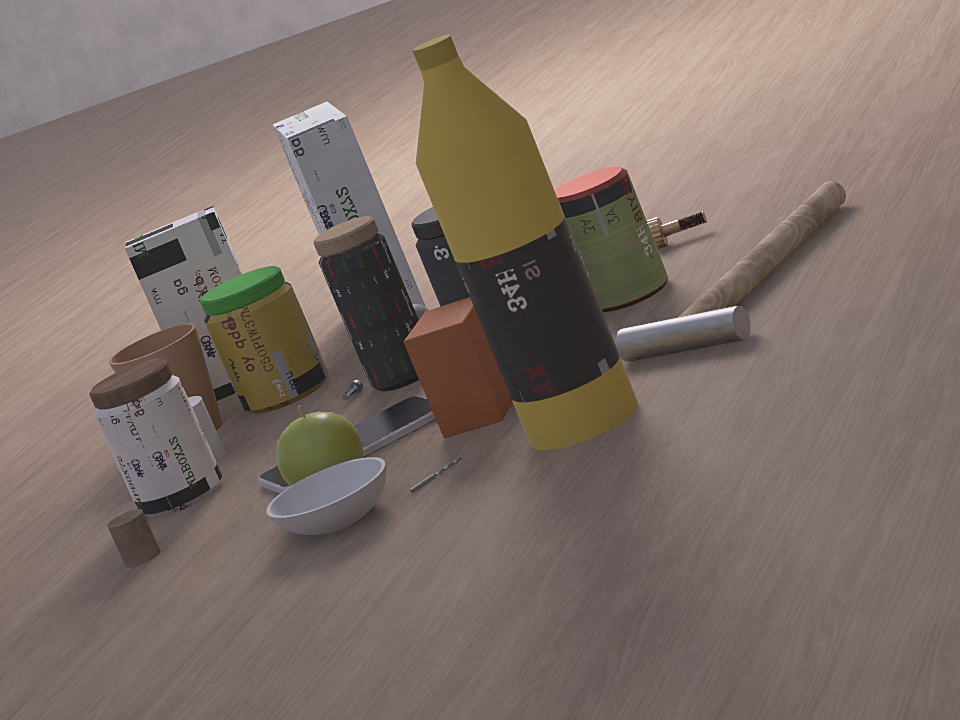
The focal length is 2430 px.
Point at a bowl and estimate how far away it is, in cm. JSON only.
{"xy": [330, 497], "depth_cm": 188.3}
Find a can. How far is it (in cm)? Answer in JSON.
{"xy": [612, 237], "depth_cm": 209.4}
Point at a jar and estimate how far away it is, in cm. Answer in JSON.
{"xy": [263, 340], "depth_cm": 222.8}
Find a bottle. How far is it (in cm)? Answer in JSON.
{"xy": [517, 257], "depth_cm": 176.8}
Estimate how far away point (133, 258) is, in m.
2.33
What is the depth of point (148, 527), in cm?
195.2
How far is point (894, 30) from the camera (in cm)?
280.5
